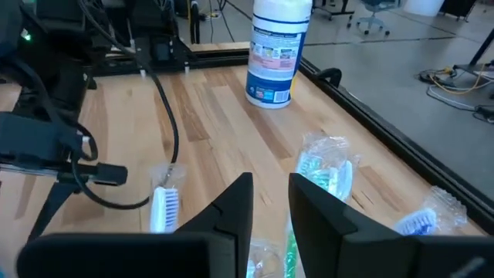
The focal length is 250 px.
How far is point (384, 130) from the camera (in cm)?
49.9
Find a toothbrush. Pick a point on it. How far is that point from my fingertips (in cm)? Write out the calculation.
Where the fingertips would meet: at (271, 183), depth ≈ 10.9 cm
Toothbrush: at (164, 224), depth ≈ 16.5 cm
Forward = object depth − fingertip depth = 16.5 − 10.9 = 5.6 cm
Right of the fingertips ≈ -6.5 cm
Down from the fingertips ≈ 3.7 cm
Total distance = √(forward² + right² + down²) = √(5.6² + (-6.5)² + 3.7²) = 9.3 cm
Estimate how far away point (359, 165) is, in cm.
43.8
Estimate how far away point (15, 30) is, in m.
0.221
